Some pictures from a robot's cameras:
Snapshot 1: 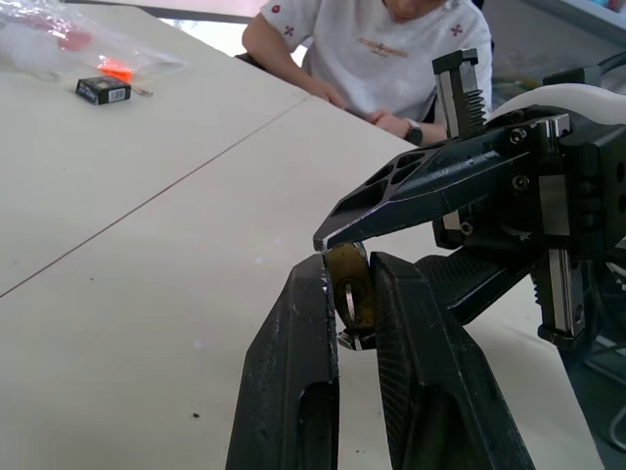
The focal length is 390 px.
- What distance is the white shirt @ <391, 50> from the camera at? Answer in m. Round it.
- Maybe 0.94 metres.
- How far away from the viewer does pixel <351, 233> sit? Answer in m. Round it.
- 0.10 metres, roughly.
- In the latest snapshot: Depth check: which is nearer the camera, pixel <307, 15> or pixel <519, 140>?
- That would be pixel <519, 140>.
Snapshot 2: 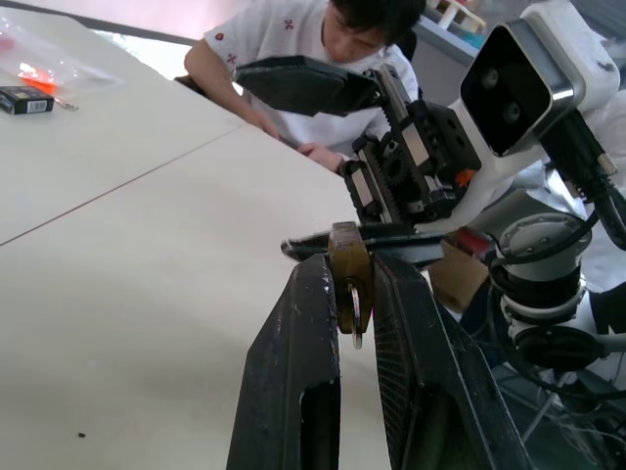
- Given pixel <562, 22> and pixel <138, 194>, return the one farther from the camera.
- The more distant is pixel <138, 194>.
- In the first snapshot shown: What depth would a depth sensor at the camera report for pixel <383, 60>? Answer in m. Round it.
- I'd estimate 0.95 metres.
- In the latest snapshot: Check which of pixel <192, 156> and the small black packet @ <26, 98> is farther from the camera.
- pixel <192, 156>
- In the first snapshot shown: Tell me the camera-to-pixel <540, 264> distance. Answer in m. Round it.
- I'd say 0.12 metres.
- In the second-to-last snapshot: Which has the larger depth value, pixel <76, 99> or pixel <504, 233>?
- Pixel <76, 99> is farther.
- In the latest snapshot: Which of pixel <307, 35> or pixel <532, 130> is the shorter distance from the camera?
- pixel <532, 130>
